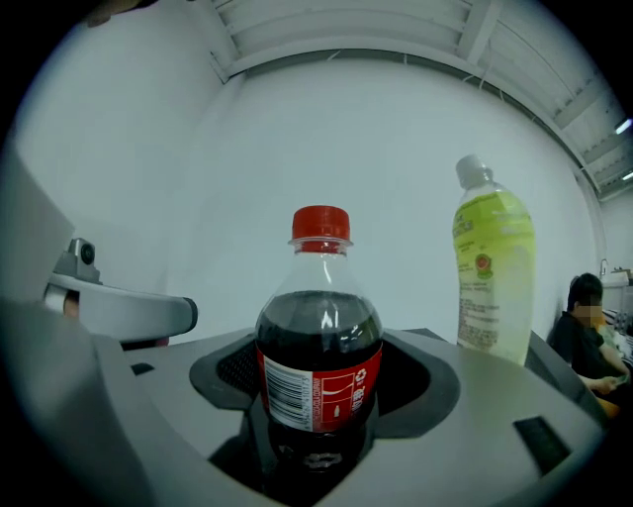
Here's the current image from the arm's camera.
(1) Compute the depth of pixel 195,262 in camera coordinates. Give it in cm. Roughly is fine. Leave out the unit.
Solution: 48
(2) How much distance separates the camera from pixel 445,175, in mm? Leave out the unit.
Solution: 406
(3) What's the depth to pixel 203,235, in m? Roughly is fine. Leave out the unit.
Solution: 0.49
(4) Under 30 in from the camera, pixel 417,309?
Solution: yep
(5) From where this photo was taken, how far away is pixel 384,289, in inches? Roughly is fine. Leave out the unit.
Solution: 15
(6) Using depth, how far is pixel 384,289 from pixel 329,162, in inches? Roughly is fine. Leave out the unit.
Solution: 17
